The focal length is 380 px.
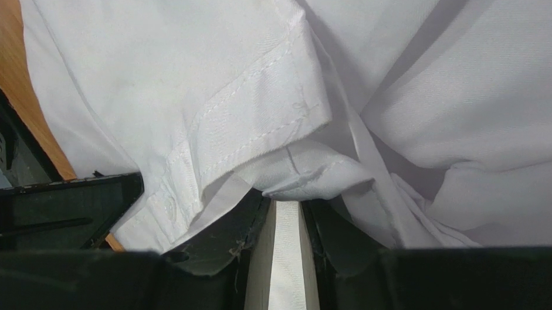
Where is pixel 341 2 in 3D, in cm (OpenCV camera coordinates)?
(2.0, -4.7, 11.4)

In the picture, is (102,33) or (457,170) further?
(102,33)

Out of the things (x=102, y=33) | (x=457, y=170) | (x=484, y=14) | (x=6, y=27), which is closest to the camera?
(x=484, y=14)

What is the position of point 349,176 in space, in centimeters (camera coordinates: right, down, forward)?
(2.3, 0.7, 11.8)

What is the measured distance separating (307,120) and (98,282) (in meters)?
0.09

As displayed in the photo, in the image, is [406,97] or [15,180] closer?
[406,97]

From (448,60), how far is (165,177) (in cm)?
15.7

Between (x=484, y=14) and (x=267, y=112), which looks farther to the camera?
(x=267, y=112)

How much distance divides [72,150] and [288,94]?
0.700 ft

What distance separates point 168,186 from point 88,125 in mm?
80

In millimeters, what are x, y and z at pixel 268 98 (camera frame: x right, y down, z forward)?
(-2, -20, 131)

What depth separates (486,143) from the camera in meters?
0.10

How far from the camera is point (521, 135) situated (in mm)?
98

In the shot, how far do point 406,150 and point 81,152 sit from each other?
0.756 feet

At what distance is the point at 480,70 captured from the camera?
0.319ft

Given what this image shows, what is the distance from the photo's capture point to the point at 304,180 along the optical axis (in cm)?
12.5

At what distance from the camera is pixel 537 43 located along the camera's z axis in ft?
0.29

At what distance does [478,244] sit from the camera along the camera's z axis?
11.8 cm

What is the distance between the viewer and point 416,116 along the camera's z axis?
0.11m

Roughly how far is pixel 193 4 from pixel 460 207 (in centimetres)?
12.2

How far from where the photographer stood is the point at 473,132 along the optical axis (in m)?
0.10

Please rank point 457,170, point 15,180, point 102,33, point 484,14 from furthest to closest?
point 15,180 → point 102,33 → point 457,170 → point 484,14

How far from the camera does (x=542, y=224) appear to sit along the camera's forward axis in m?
0.10
